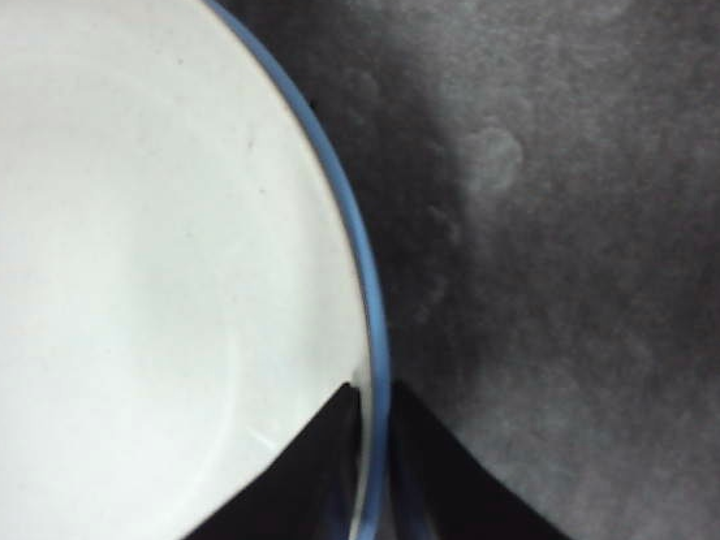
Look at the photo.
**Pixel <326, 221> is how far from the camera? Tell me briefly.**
From the viewpoint of this photo, pixel <326, 221> is 13.1 centimeters away.

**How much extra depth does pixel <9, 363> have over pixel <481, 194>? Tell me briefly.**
Relative to the camera, pixel <9, 363> is deeper than pixel <481, 194> by 3.7 centimeters.

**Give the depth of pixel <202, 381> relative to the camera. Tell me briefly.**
From where the picture was taken, pixel <202, 381> is about 15.4 centimeters away.

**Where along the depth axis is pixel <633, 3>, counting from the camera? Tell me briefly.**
Pixel <633, 3> sits 12.4 centimeters from the camera.

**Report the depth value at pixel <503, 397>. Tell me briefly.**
Pixel <503, 397> appears at a camera distance of 13.4 centimeters.

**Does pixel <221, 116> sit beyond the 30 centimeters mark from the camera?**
no

